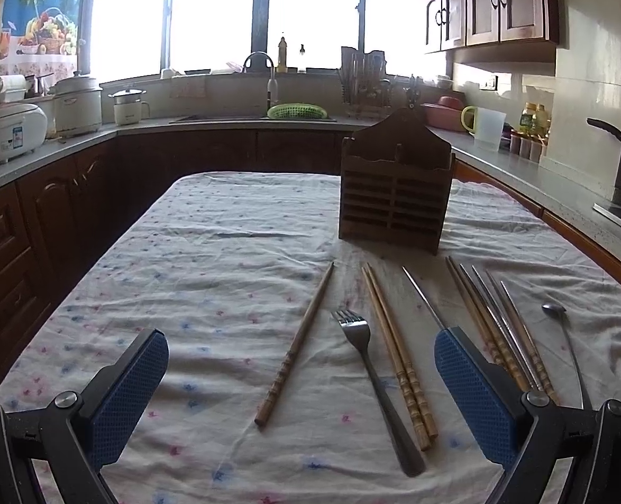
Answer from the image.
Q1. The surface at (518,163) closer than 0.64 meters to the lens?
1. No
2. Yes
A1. 1

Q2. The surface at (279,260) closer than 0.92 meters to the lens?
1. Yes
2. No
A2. 1

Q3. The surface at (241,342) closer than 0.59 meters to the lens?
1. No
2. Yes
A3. 2

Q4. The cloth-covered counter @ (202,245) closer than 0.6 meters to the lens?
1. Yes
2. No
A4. 1

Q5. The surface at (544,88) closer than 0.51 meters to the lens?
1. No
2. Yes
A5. 1

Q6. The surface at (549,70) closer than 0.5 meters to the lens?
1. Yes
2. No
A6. 2

